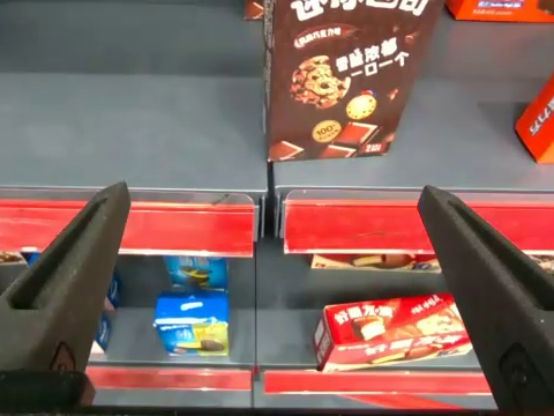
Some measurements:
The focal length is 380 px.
What is the distance between the camera and the red edge strip near (171, 225) (mm)? Roughly is fine. -> ~276 mm
If I'm looking through this camera, how far away is the spot at pixel (30, 83) (mm)? Roughly is fine. -> ~331 mm
What distance is the spot at pixel (49, 216) from the camera at (mm)? Roughly is fine. -> ~258 mm
farther from camera: the spot at pixel (166, 21) than the spot at pixel (59, 158)? Yes or no? -> yes
Is the spot at pixel (538, 383) more in the foreground than the spot at pixel (411, 316)? Yes or no? -> yes
